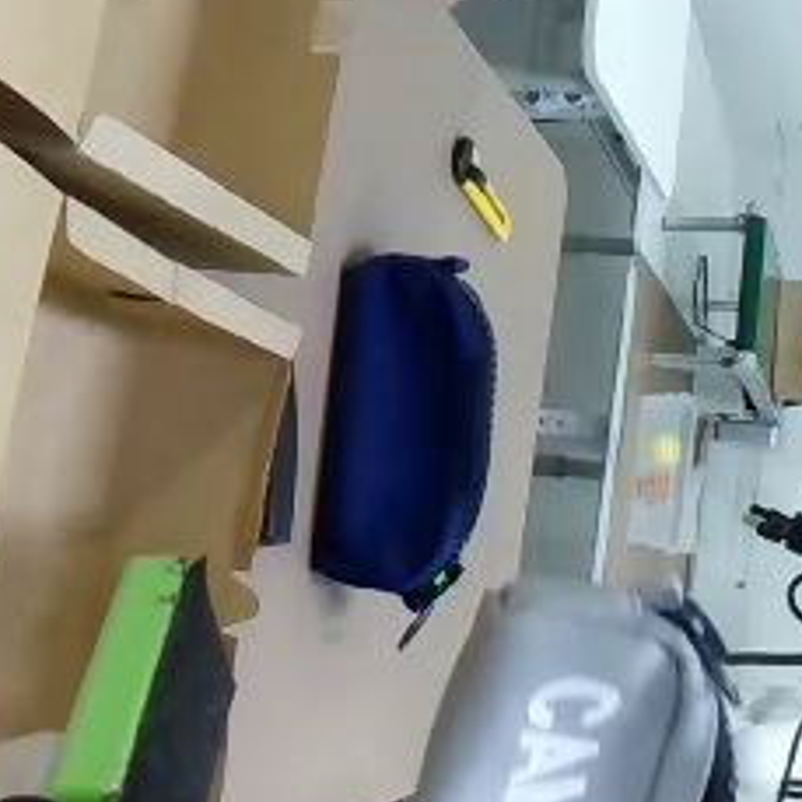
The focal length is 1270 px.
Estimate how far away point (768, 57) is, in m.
3.78
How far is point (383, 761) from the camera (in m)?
0.90
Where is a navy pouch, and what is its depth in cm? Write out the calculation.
Position in the image: (418, 362)
Endpoints: (391, 592), (426, 261)
Size in the image = √((426 − 391)² + (592 − 261)²) = 333 px
Actual size ≈ 21.3 cm
Distance = focal length × actual size ÷ size in the image = 1270 × 21.3 ÷ 333 = 81.2 cm
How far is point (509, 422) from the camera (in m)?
1.16
